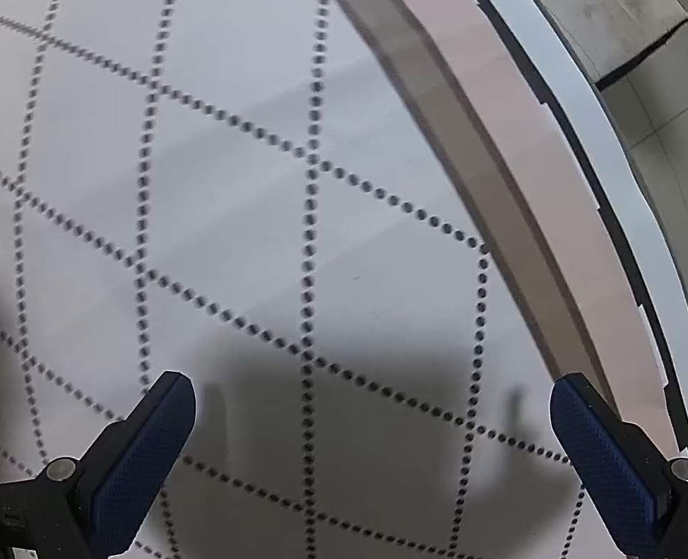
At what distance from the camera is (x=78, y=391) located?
13.8cm

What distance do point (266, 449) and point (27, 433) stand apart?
0.348ft

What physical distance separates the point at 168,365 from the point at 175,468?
0.04 m

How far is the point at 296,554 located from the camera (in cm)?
14.8

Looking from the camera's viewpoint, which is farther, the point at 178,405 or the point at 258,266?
the point at 258,266

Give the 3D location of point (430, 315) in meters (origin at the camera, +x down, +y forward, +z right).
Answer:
(0.012, 0.140, 0.028)

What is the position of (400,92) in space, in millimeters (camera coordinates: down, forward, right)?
(-61, 132, 18)

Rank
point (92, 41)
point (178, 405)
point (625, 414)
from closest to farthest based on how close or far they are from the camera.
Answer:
point (178, 405) → point (92, 41) → point (625, 414)

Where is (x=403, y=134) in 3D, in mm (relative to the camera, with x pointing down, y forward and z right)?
(-46, 133, 19)

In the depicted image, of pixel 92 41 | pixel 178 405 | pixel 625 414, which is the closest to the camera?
pixel 178 405

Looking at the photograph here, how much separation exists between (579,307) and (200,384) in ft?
0.44

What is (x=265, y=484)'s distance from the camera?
0.14 meters

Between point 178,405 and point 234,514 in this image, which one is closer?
point 178,405

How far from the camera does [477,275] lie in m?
0.14

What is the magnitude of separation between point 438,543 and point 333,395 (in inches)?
3.16

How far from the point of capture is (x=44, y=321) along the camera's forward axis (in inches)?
5.31

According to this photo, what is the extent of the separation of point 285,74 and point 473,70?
0.207 ft

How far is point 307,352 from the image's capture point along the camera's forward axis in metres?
0.14

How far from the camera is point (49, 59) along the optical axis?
12.5cm

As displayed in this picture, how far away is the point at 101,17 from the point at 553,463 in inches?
9.72

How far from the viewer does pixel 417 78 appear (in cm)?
13.1

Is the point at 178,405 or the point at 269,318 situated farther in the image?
the point at 269,318

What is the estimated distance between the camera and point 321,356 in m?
0.14
